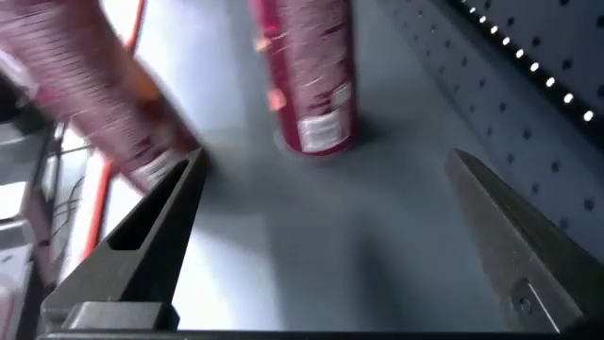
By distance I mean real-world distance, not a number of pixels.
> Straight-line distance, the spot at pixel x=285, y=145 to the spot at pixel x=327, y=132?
5.0 centimeters
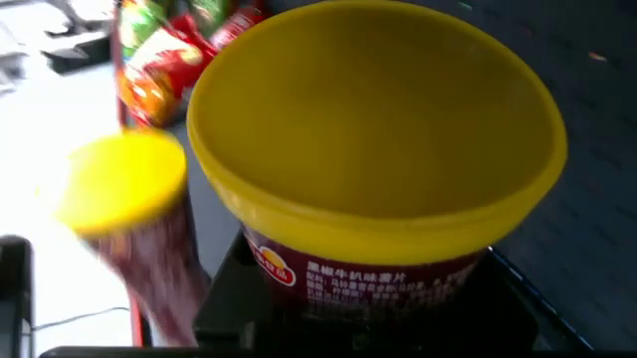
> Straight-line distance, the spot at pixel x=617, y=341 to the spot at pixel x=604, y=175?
12.0 centimeters
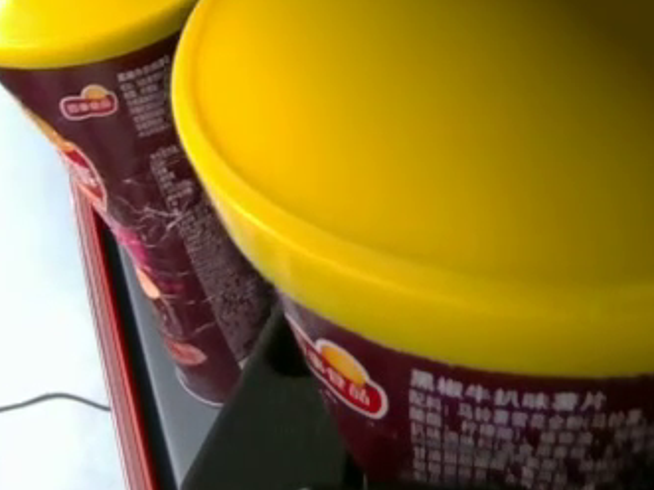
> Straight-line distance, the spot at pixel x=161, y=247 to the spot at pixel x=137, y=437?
12.4 centimeters
